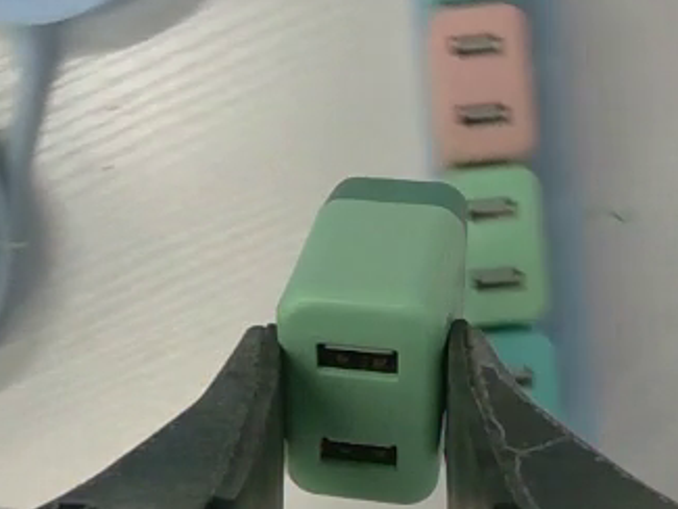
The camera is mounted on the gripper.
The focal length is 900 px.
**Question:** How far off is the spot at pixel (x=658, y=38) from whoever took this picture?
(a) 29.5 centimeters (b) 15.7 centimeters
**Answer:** (a)

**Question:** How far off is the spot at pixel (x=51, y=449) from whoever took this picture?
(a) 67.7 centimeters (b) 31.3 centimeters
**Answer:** (b)

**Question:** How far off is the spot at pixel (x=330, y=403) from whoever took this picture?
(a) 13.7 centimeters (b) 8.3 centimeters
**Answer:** (a)

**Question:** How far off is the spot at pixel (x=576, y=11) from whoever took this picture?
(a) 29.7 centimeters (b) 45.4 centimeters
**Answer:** (a)

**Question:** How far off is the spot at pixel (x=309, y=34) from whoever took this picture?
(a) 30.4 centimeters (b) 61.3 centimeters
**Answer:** (a)

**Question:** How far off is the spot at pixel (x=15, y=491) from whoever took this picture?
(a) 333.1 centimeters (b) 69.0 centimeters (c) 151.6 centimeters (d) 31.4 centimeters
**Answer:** (d)

